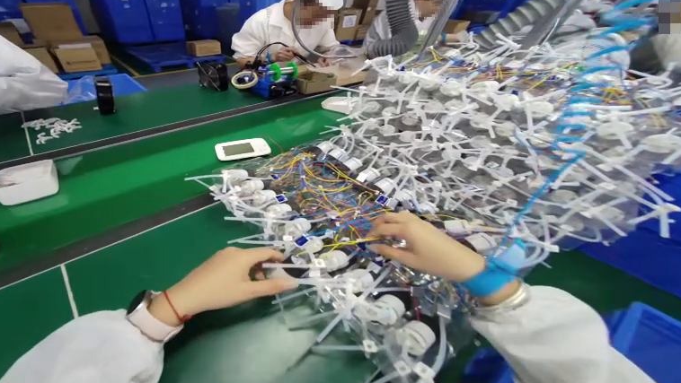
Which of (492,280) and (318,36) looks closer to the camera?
(492,280)

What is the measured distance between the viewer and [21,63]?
1.419 ft

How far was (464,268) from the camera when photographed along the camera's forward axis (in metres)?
0.345

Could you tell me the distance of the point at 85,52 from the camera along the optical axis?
2.100m

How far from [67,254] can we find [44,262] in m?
0.031

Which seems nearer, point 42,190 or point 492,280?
point 492,280

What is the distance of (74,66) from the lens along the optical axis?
80.47 inches

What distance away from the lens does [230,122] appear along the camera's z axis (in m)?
0.730

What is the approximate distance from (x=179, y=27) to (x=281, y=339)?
17.546ft

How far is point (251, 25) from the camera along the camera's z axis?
3.365ft

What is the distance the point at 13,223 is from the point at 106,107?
0.498 m

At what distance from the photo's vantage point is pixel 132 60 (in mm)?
3444

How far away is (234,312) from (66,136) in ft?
2.272

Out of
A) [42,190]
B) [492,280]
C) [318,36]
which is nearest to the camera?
[492,280]

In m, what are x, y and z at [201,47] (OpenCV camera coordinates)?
(-1.665, -2.356, 2.837)

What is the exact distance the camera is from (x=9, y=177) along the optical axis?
1.284 ft

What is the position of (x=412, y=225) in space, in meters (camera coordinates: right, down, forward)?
(0.072, 0.047, 0.363)

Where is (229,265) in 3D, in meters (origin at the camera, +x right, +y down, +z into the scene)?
(-0.120, 0.106, 0.302)

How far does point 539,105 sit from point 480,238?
26.2 centimetres

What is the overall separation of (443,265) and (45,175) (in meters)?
0.687

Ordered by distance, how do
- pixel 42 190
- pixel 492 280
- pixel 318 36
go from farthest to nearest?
pixel 318 36 → pixel 42 190 → pixel 492 280

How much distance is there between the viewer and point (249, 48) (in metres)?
1.129
